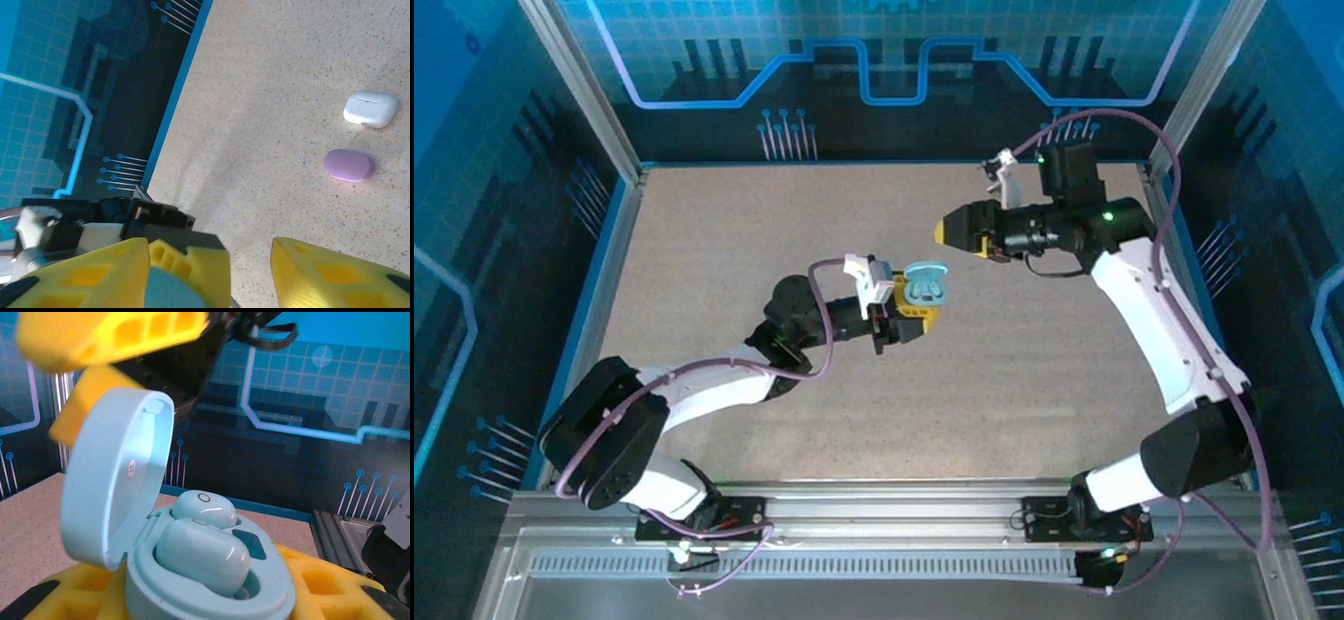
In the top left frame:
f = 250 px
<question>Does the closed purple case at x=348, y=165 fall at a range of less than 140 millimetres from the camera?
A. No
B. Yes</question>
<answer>A</answer>
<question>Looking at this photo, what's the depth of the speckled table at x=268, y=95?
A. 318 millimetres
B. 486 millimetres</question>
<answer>B</answer>
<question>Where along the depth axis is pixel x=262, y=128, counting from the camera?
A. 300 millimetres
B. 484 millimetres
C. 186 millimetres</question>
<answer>B</answer>
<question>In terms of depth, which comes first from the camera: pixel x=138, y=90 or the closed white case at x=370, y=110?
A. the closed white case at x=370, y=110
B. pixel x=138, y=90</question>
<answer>A</answer>
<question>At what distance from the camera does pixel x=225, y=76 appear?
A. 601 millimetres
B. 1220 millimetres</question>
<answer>A</answer>
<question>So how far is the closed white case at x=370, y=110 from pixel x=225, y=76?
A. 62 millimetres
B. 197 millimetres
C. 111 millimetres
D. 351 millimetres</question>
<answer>D</answer>
